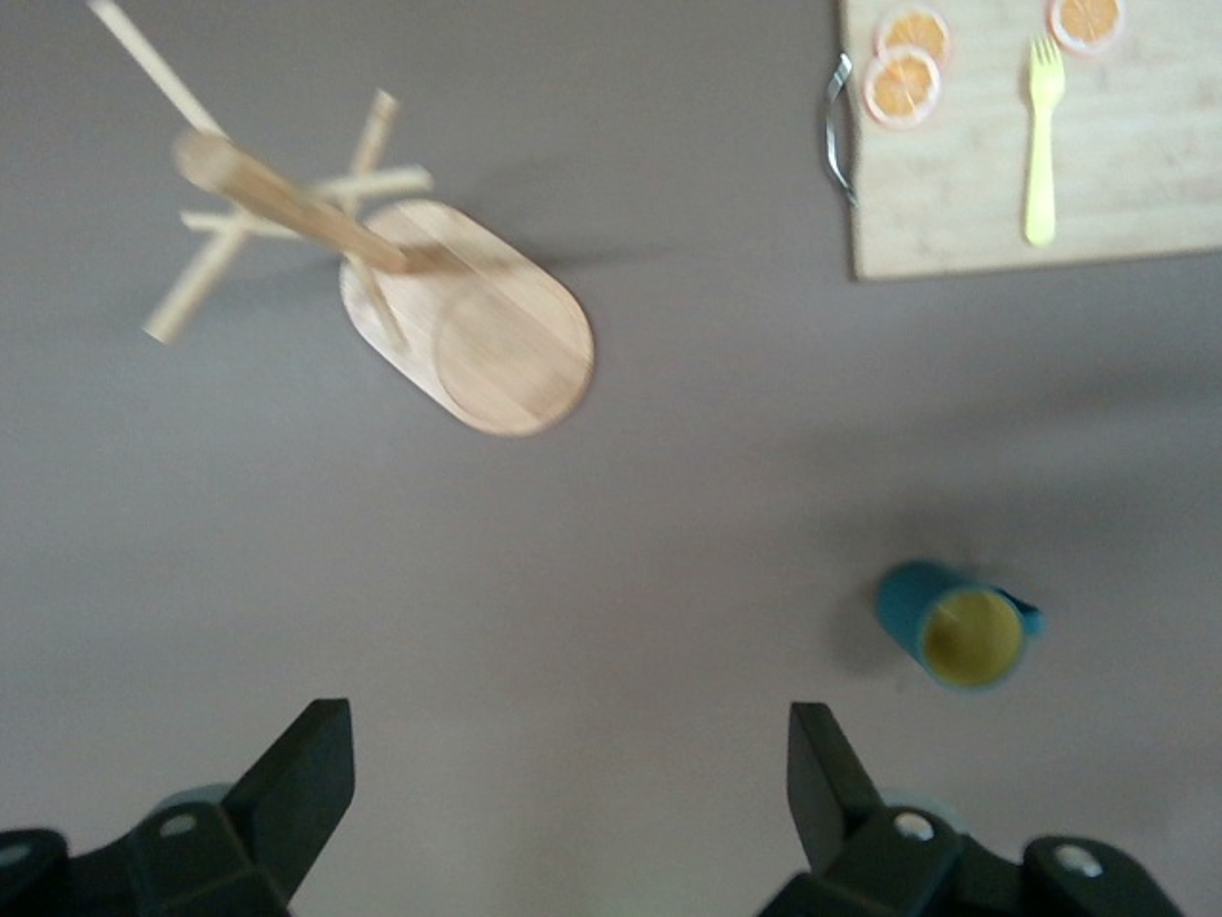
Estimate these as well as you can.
### Bucketing x into two bins where bin 0 is the left half, which does the cup fall in, column 1 or column 0?
column 1

### To move the cup off the picture by the shortest route, should it be slid left or right?
right

### Of the two sideways gaps around the rectangular wooden cutting board located at (940, 182), is the gap to the left border the larger one?
yes

